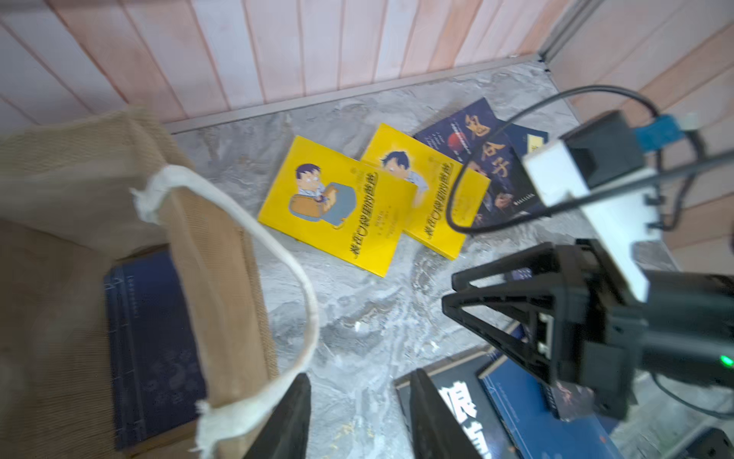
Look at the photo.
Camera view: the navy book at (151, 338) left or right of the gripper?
Looks like left.
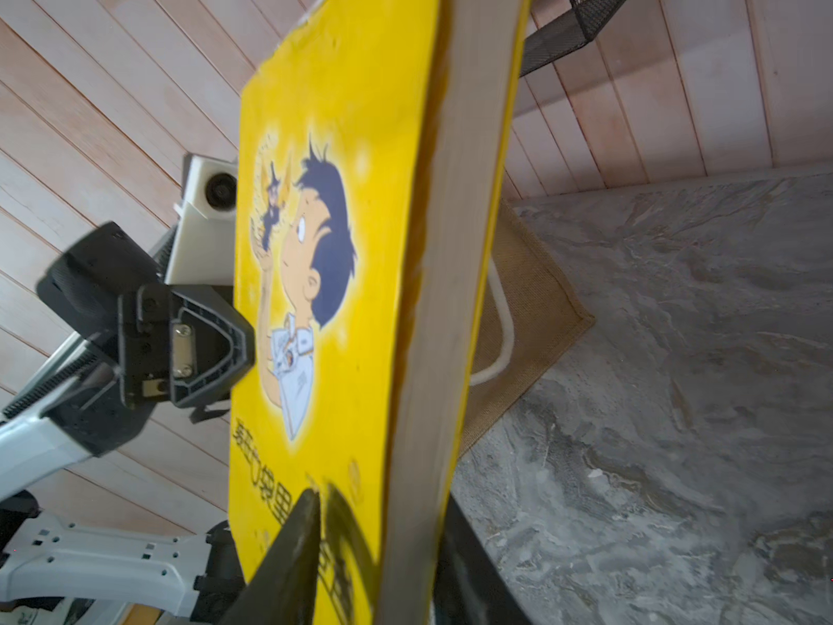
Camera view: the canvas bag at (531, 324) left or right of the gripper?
Looks like right.
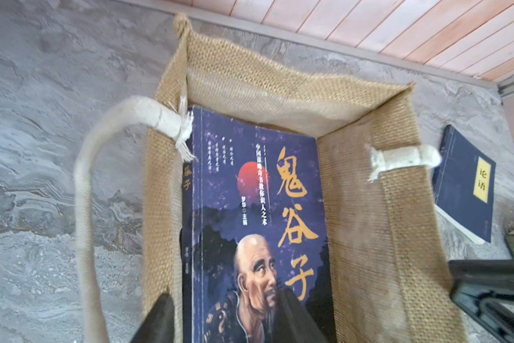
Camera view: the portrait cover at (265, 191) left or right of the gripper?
Looks like right.
